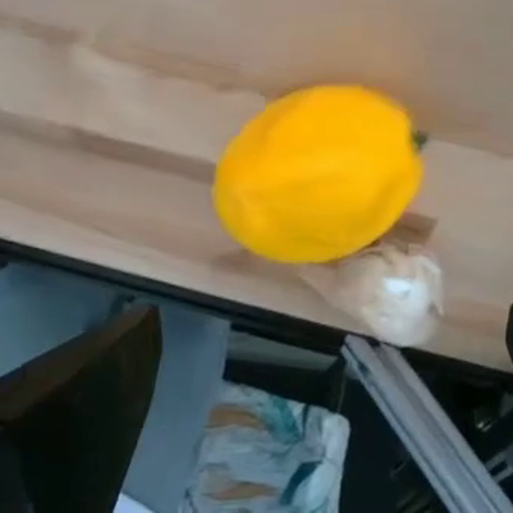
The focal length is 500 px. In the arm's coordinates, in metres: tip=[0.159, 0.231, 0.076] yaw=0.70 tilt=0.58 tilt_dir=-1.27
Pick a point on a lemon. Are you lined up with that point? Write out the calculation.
Lemon: pixel (318, 174)
Going straight down, the gripper lands at: (380, 172)
Gap right in the image ≈ -0.016 m
Gap up in the image ≈ 0.001 m
Image right, in the arm's axes = (cos(yaw), sin(yaw)) = (cos(0.70), sin(0.70)) = (0.765, 0.644)
Image up, in the arm's axes = (-sin(yaw), cos(yaw)) = (-0.644, 0.765)
Move = gap right × image right + gap up × image up = -0.016 × (0.765, 0.644) + 0.001 × (-0.644, 0.765) = (-0.013, -0.010) m
Goal = tip + move = (0.159, 0.231) + (-0.013, -0.010) = (0.146, 0.221) m
Length of the move = √((-0.013)² + (-0.010)²) = 0.016 m
Lined up (within 0.02 m)? 0.016 < 0.02, so yes
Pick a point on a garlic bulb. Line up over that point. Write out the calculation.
Garlic bulb: pixel (395, 291)
Going straight down, the gripper lands at: (380, 172)
Gap right in the image ≈ 0.012 m
Gap up in the image ≈ -0.059 m
Image right, in the arm's axes = (cos(yaw), sin(yaw)) = (cos(0.70), sin(0.70)) = (0.765, 0.644)
Image up, in the arm's axes = (-sin(yaw), cos(yaw)) = (-0.644, 0.765)
Move = gap right × image right + gap up × image up = 0.012 × (0.765, 0.644) + (-0.059) × (-0.644, 0.765) = (0.047, -0.037) m
Goal = tip + move = (0.159, 0.231) + (0.047, -0.037) = (0.206, 0.194) m
Length of the move = √(0.047² + (-0.037)²) = 0.060 m
Lined up to begin with (within 0.02 m)? 0.060 ≥ 0.02, so no
